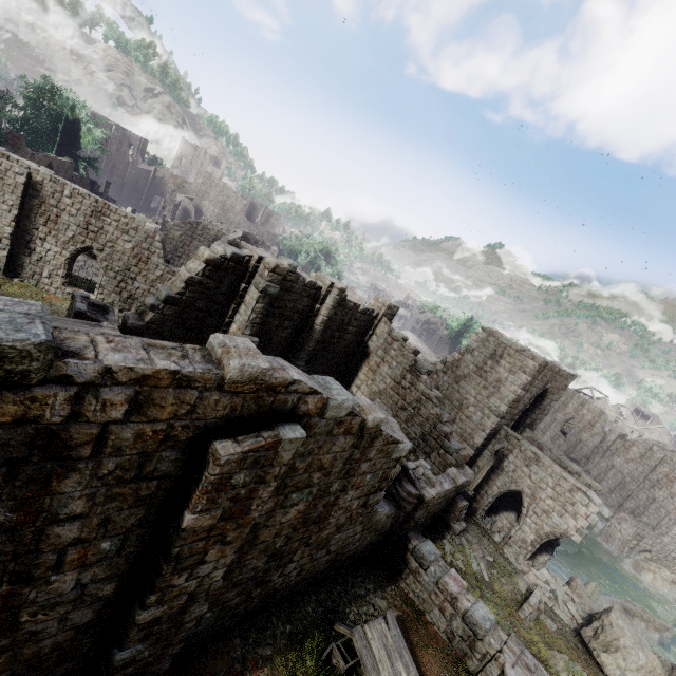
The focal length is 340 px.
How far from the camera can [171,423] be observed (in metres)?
3.99

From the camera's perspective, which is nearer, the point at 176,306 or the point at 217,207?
the point at 176,306

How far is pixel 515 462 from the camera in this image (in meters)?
19.5

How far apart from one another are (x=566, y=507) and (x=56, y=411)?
21604 mm

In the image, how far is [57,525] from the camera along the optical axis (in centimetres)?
380

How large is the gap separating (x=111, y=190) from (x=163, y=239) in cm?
5894

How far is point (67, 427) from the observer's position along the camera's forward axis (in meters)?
3.27

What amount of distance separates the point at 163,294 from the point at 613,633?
21695mm

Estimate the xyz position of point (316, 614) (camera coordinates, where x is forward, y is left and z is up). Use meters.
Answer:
(9.88, 0.63, -8.07)

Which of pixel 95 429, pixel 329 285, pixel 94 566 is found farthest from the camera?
pixel 329 285

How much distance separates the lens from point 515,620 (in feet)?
43.8

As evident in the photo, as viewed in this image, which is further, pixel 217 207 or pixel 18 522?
pixel 217 207

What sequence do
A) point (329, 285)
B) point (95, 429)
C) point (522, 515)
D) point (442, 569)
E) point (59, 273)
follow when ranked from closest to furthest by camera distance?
point (95, 429) < point (442, 569) < point (329, 285) < point (522, 515) < point (59, 273)

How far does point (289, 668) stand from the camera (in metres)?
8.17

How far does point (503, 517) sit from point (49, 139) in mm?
57035

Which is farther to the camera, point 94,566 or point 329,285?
point 329,285

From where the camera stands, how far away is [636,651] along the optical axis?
13.1m

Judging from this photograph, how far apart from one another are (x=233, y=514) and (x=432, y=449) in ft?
46.5

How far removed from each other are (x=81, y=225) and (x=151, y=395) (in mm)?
21526

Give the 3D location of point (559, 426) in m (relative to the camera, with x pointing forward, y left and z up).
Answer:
(47.16, -30.87, -12.30)

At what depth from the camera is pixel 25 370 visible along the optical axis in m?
2.75

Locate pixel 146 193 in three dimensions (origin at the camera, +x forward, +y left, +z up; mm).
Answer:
(70625, 40058, 30126)

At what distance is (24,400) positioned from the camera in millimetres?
2928
